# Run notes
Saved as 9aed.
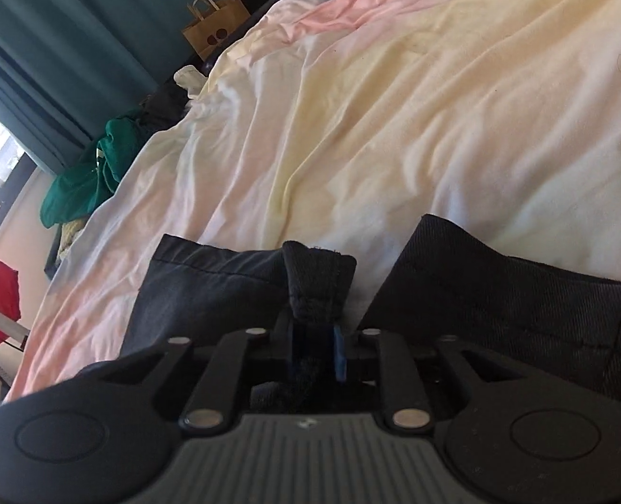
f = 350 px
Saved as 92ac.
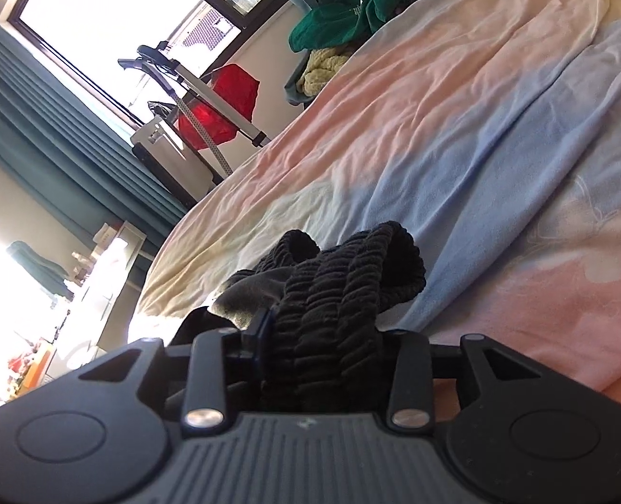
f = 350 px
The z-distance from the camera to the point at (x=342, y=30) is 124.2 cm.
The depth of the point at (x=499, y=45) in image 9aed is 19.4 cm.
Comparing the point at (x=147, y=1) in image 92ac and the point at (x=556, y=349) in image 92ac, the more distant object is the point at (x=147, y=1) in image 92ac.
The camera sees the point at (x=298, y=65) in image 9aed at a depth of 39.6 cm.
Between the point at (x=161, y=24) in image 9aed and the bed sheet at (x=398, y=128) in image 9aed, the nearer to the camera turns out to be the bed sheet at (x=398, y=128) in image 9aed.
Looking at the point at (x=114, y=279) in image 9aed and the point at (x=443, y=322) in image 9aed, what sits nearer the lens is the point at (x=443, y=322) in image 9aed.
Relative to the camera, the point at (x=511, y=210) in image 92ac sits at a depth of 19.8 cm.
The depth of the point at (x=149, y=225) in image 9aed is 38.4 cm.
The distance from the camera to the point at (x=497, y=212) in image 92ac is 20.8 cm.
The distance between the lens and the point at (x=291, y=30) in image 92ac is 147.5 cm.
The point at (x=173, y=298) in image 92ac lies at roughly 57.9 cm from the camera.
